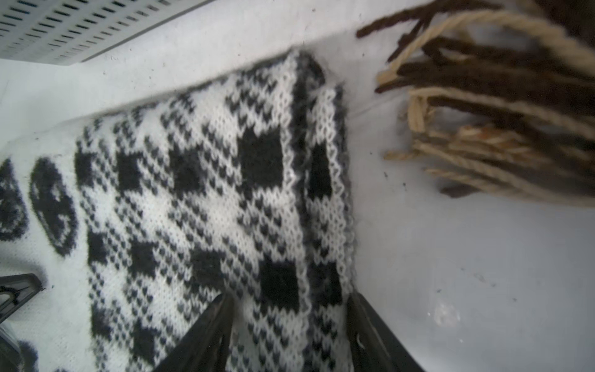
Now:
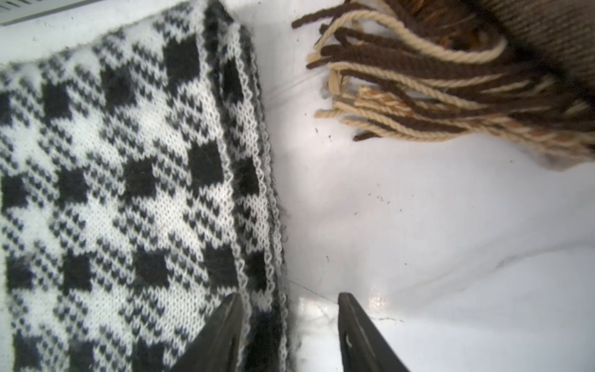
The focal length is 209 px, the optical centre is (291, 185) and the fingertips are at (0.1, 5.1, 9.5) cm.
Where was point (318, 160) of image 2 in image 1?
[386, 214]
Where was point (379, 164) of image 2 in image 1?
[479, 230]
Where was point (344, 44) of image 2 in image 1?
[437, 61]
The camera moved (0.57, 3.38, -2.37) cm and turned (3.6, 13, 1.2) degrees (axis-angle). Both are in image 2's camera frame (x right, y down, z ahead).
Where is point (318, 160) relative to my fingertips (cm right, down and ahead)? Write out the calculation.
In image 1: (386, 214)
Lens distortion: small
With the camera's turn undone = (386, 214) rotated by (-3.6, -13, -1.2) degrees = (335, 224)
Shift in y = 224 − 160 = 64 px
Pixels from centre = 224 − 185 = 39 px
Depth = (focal length × move down − pixels from centre × move ahead) / shift = (209 × 3.38 − 39 × (-2.37)) / 64 = (706.42 − (-92.43)) / 64 = 798.85 / 64 = 12.5 cm
Right of the camera = (x − centre x) × depth / focal length = (318 − 291) × 12.5 / 209 = 1.6 cm
Down from the camera = (y − centre y) × depth / focal length = (160 − 185) × 12.5 / 209 = -1.5 cm
Offset = (right, down, depth) − fingertips = (1.6, -1.5, 12.5) − (0.1, 5.1, 9.5) = (1.5, -6.6, 3.0) cm
Is that point where the fingertips would close? no
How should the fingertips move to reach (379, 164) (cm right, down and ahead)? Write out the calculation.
In image 1: (479, 230)
Lens distortion: small
With the camera's turn undone = (479, 230) rotated by (-3.6, -13, -1.2) degrees = (409, 233)
Shift in y = 233 − 164 = 69 px
Pixels from centre = 233 − 185 = 48 px
Depth = (focal length × move down − pixels from centre × move ahead) / shift = (209 × 3.38 − 48 × (-2.37)) / 69 = (706.42 − (-113.76)) / 69 = 820.18 / 69 = 11.9 cm
Right of the camera = (x − centre x) × depth / focal length = (379 − 291) × 11.9 / 209 = 5.0 cm
Down from the camera = (y − centre y) × depth / focal length = (164 − 185) × 11.9 / 209 = -1.2 cm
Offset = (right, down, depth) − fingertips = (5.0, -1.2, 11.9) − (0.1, 5.1, 9.5) = (4.9, -6.3, 2.4) cm
Is that point where the fingertips would close? no
